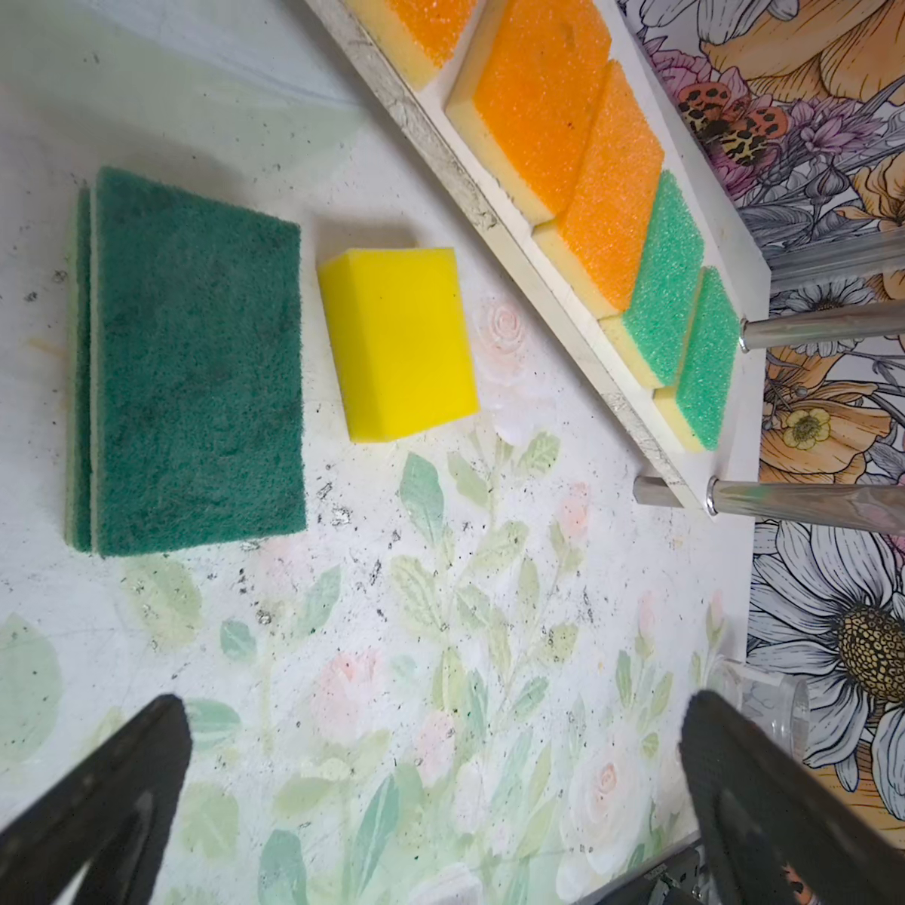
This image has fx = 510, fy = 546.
<question>A cursor meant for the yellow foam sponge at (389, 293) was placed on the dark green sponge at (193, 274) by mistake. Which direction, as seen in this photo, corrects it: left or right?</question>
<answer>right</answer>
<question>If the robot's leftward approach in the camera view was meant to end in line with the dark green sponge at (193, 274), which error did it make, overshot or stopped short?</question>
<answer>stopped short</answer>
